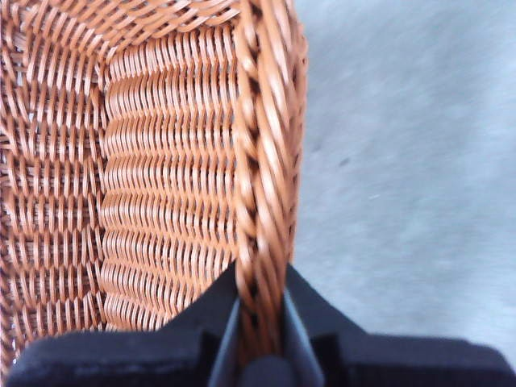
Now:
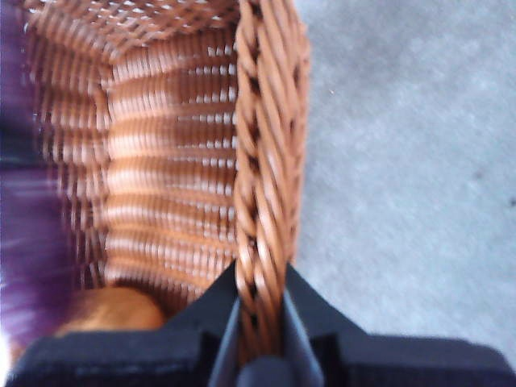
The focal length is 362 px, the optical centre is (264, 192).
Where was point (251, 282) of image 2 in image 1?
moved
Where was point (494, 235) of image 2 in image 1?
[338, 189]
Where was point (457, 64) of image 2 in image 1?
hidden
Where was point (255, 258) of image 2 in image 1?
moved
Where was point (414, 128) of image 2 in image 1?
hidden
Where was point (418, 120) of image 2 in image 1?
hidden
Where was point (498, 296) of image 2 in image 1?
[353, 236]
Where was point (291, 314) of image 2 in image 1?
on the gripper
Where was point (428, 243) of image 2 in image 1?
hidden
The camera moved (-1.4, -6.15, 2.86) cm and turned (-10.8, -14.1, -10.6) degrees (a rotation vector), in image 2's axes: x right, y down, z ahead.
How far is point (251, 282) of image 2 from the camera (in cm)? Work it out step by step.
In image 1: it moved, so can't triangulate
Depth ≈ 9.5 cm
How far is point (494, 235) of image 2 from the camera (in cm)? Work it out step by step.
In image 1: (338, 189)
Lens distortion: small
Corrected for the turn = (338, 189) rotated by (10.8, 14.1, 10.6) degrees = (446, 141)
Disparity in y = 141 − 235 = -94 px
Pixels from centre = 141 − 192 = -51 px
Depth = (focal length × move down − pixels from centre × move ahead) ÷ disparity = (362 × (-6.15) − (-51) × 2.86) ÷ (-94) = (-2226.3 − (-145.86)) ÷ (-94) = -2080.44 ÷ (-94) = 22.1 cm
